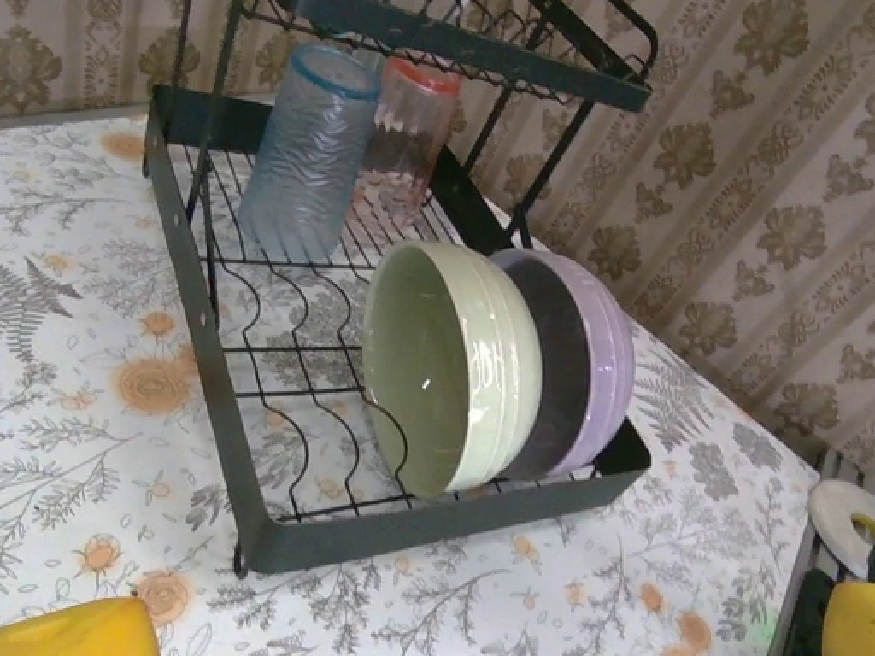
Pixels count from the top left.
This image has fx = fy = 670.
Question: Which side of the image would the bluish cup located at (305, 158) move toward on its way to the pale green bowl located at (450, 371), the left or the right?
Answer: right

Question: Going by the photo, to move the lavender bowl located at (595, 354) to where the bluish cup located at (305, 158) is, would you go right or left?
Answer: left

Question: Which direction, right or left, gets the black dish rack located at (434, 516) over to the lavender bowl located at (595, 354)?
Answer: right

